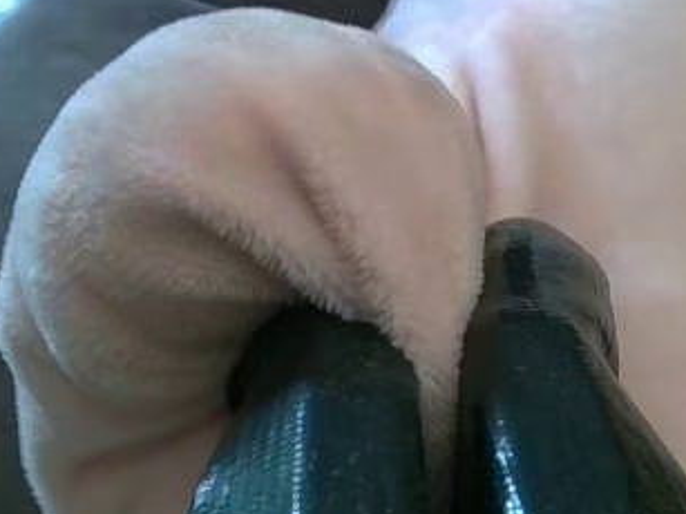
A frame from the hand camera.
Query: Give the depth of pixel (445, 492) relative to the camera. [cm]
Result: Around 7.1 cm.
Query: Give the depth of pixel (664, 367) relative to the camera. [cm]
Result: Around 10.3 cm.
Query: Give the depth of pixel (684, 173) relative to the camera. [cm]
Result: Around 12.1 cm.
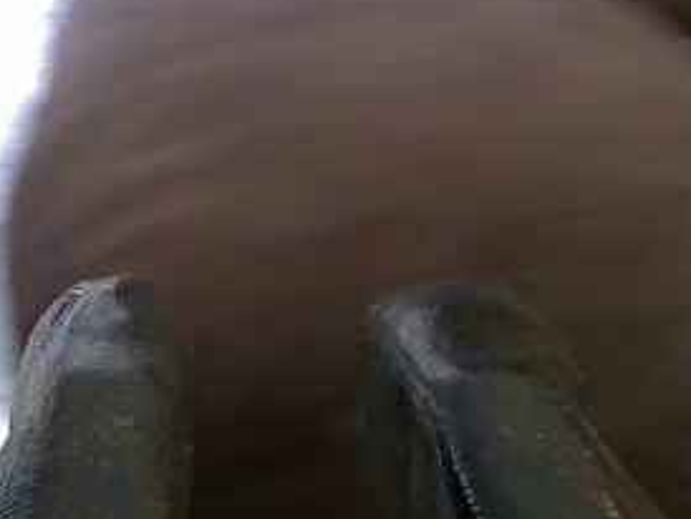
Query: Give the depth of pixel (409, 210) relative to the camera. [cm]
Result: Around 20.6 cm.
Query: Give the depth of pixel (109, 89) relative to the camera. [cm]
Result: Around 23.8 cm.
Query: Give the depth of pixel (308, 303) relative to the camera. [cm]
Result: Around 19.9 cm.
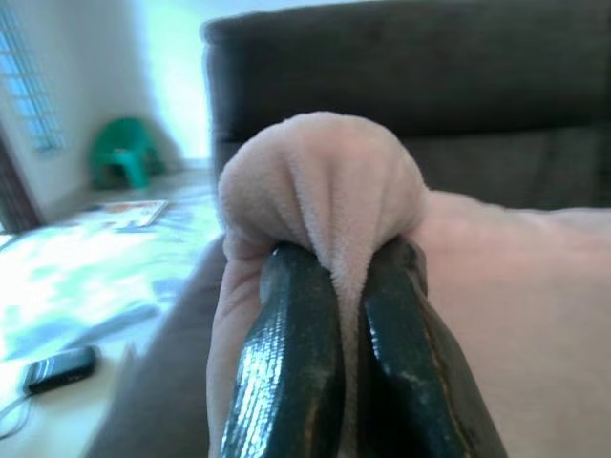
Query: Give the depth of pixel (504, 221) relative to the camera. [cm]
Result: Around 12.5 cm.
Query: Give the depth of pixel (509, 244) relative to the camera. [cm]
Result: Around 11.6 cm.
Query: Give the depth of pixel (446, 304) relative to the camera. [cm]
Result: Around 9.9 cm.
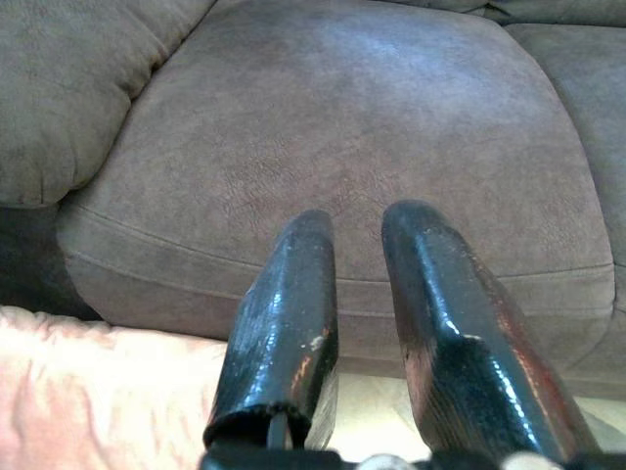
Query: Give the depth of pixel (234, 333) relative to the camera. [cm]
Result: Around 6.1 cm.
Query: Give the depth of pixel (276, 143) relative to the camera. [cm]
Result: Around 35.5 cm.
Query: Give the depth of pixel (191, 224) relative to the camera. [cm]
Result: Around 32.9 cm.
